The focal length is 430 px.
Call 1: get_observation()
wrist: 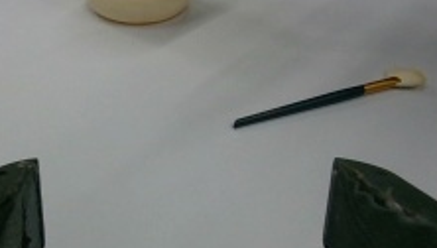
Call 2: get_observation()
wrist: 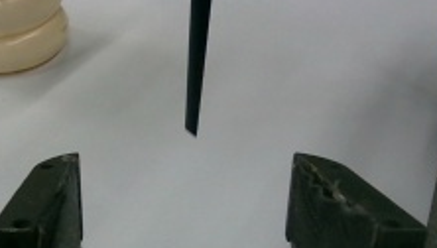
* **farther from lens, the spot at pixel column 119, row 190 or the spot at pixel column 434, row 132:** spot at pixel column 434, row 132
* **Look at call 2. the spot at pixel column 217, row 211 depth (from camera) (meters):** 0.249
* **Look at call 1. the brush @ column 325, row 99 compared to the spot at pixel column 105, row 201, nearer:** spot at pixel column 105, row 201
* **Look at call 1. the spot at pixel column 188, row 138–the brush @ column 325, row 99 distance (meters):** 0.108
